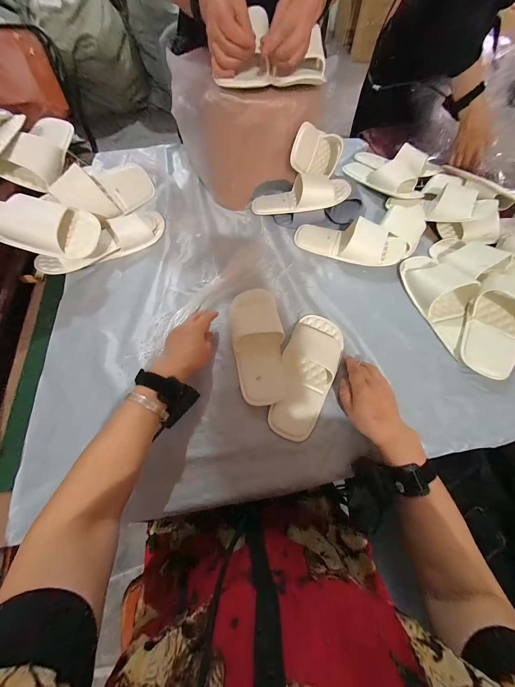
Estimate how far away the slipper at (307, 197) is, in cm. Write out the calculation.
Opposite edges: (251, 201), (351, 188)
Physical size across the view ≈ 23.9 cm
Size in pixels = √((351 - 251)² + (201 - 188)²) = 101 px
Focal length ≈ 240 px
Distance from the camera = focal length · physical size / size in pixels = 240 · 23.9 / 101 = 56.8 cm
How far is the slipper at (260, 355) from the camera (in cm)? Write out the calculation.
Opposite edges: (249, 290), (269, 405)
Physical size across the view ≈ 21.2 cm
Size in pixels = √((269 - 249)² + (405 - 290)²) = 117 px
Distance from the camera = focal length · physical size / size in pixels = 240 · 21.2 / 117 = 43.5 cm
